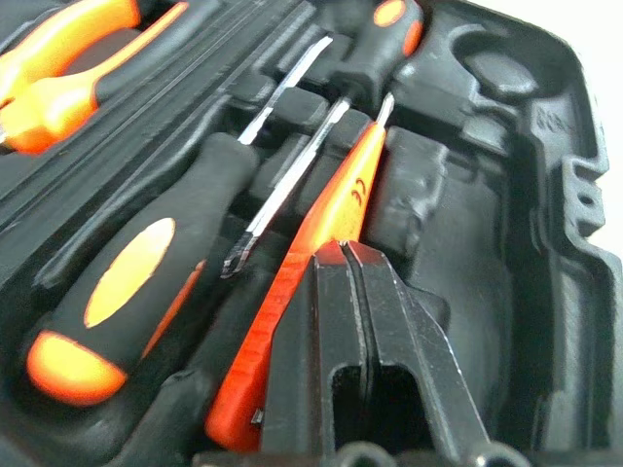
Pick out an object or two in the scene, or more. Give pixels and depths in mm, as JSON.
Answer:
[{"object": "slim orange screwdriver", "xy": [316, 234], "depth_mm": 95}]

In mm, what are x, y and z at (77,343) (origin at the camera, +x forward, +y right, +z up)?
(78, -48, -22)

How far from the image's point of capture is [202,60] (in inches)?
5.38

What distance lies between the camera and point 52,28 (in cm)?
13.4

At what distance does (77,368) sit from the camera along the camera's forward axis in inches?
3.03

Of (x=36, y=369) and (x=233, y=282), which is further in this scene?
(x=233, y=282)

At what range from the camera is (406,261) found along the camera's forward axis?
0.374 ft

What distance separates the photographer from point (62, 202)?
0.094 meters

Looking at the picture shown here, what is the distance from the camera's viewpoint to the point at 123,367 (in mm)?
81

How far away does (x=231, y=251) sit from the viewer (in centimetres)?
10.2

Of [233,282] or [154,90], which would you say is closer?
[233,282]

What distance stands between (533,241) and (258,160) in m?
0.091

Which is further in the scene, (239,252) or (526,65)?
(526,65)

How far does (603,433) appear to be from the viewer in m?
0.081

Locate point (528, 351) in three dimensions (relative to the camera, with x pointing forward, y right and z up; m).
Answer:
(0.103, 0.060, -0.032)

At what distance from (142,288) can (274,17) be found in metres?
0.133

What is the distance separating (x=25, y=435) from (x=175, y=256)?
45 mm

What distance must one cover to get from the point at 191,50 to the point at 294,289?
10.5cm
